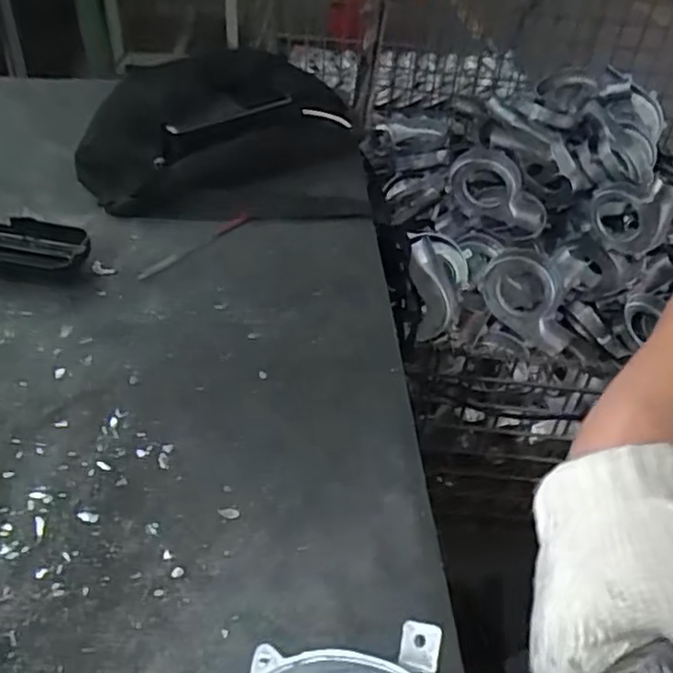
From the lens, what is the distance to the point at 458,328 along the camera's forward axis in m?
1.10

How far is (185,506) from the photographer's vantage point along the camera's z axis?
0.36 meters

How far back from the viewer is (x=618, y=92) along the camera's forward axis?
4.575 feet

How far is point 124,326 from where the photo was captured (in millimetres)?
456

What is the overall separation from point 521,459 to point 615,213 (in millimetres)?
575

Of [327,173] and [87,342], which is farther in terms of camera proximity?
[327,173]

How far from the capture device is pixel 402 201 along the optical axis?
1.25 metres

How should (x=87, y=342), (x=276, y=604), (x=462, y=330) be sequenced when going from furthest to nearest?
(x=462, y=330)
(x=87, y=342)
(x=276, y=604)

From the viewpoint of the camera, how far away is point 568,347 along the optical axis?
46.44 inches

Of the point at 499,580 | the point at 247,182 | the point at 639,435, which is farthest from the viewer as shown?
the point at 247,182

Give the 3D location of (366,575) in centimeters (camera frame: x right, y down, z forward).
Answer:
(1.5, 12.1, 33.6)

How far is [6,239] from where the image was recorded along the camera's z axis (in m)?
0.50

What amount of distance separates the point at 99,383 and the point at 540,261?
3.114ft

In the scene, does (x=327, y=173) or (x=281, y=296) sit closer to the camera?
(x=281, y=296)

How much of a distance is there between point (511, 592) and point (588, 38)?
1.42m

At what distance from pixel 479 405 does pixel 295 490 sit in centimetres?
63.7

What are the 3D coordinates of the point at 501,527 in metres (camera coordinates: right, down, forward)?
(0.271, 0.313, 1.089)

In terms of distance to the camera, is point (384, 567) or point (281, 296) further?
point (281, 296)

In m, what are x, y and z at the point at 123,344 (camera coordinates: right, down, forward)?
(-0.142, 0.005, 0.443)

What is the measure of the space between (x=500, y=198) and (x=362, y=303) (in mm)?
877

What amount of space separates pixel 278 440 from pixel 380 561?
9.5 centimetres

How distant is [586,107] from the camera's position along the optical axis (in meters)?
1.34

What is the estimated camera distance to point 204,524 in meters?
0.35
